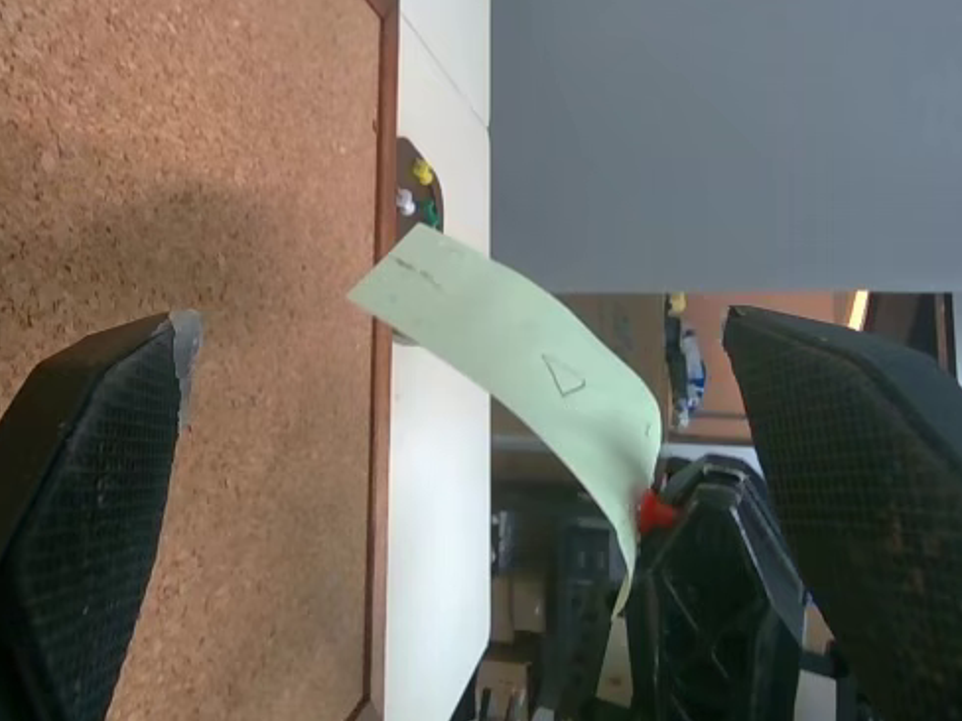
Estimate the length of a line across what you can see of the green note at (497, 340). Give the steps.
Real size ≈ 6.6 cm
Opposite edges: (408, 231), (635, 508)
Size in pixels = √((635 - 408)² + (508 - 231)²) = 358 px
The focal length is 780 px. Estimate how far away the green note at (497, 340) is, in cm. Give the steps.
Depth = focal length × real size / size in pixels = 780 × 6.6 / 358 = 14.4 cm
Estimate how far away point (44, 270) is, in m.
0.131
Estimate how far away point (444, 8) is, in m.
0.476
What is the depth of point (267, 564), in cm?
21.0
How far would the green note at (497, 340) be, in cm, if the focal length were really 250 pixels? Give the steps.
Depth = focal length × real size / size in pixels = 250 × 6.6 / 358 = 4.6 cm
